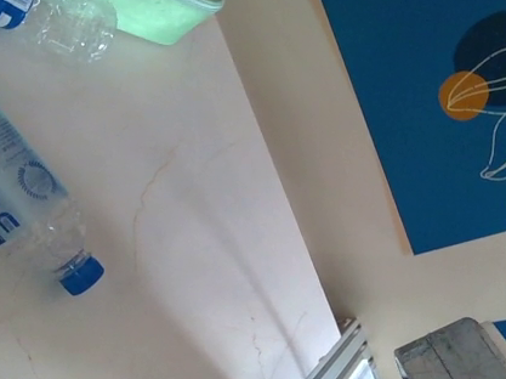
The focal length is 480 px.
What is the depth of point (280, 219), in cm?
68.0
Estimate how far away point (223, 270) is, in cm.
55.6
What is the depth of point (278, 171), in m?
0.784
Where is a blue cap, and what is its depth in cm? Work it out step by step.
Pixel: (84, 275)
Edges: (66, 288), (100, 265)
Size in pixels = √((100 - 66)² + (288 - 265)²) = 41 px
Actual size ≈ 3.1 cm
Depth = focal length × actual size / size in pixels = 480 × 3.1 / 41 = 36.3 cm
